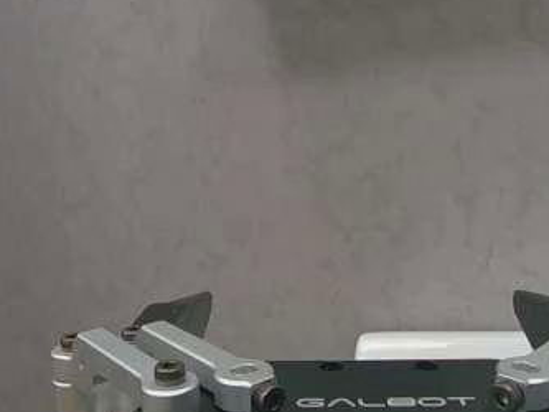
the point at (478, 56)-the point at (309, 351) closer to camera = point at (478, 56)
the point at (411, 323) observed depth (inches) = 23.4
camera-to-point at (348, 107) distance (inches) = 22.6
